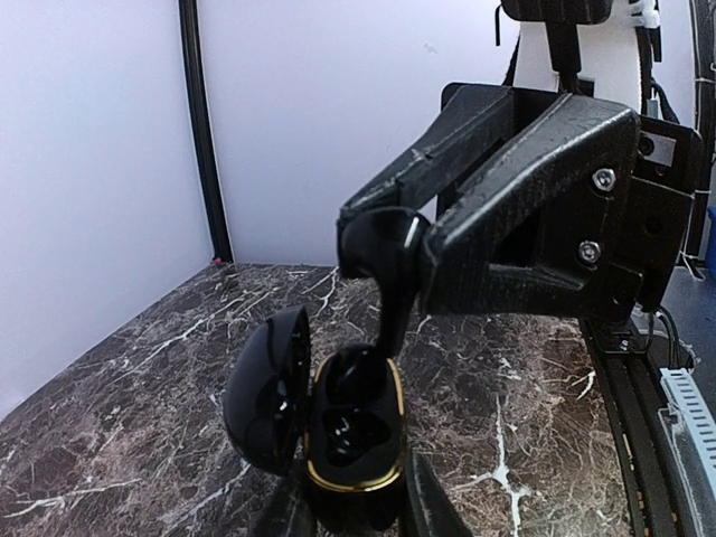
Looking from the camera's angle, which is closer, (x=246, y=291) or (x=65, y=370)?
(x=65, y=370)

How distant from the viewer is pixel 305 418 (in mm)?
81

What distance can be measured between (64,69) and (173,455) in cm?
59.4

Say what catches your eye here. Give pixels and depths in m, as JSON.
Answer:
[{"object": "glossy dark earbud", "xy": [380, 253], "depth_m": 0.068}]

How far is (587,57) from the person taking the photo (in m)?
0.100

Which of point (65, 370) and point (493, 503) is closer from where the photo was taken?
point (493, 503)

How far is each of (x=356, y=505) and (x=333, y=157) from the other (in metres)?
0.708

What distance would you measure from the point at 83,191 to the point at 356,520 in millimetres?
656

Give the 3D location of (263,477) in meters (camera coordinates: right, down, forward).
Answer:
(-0.075, 0.182, 0.299)

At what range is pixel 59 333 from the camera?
48.2cm

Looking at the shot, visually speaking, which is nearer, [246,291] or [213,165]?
[246,291]

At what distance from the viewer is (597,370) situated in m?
0.368

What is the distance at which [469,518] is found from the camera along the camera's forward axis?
24.0 cm

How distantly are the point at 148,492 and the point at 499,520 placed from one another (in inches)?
11.80

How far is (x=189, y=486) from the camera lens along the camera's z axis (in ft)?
0.942

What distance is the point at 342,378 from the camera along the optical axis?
88 mm

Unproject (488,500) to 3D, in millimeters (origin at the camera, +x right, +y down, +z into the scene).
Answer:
(110, 182, 252)

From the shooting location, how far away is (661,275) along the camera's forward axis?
0.096m
